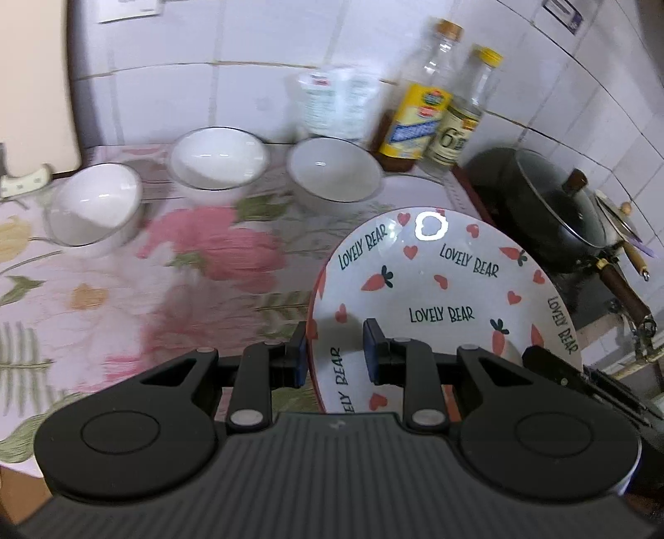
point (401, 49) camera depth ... 37.0 cm.
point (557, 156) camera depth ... 63.6 cm.
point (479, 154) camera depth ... 58.9 cm.
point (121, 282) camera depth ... 27.1 cm.
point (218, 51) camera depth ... 31.9 cm.
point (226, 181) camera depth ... 37.1 cm.
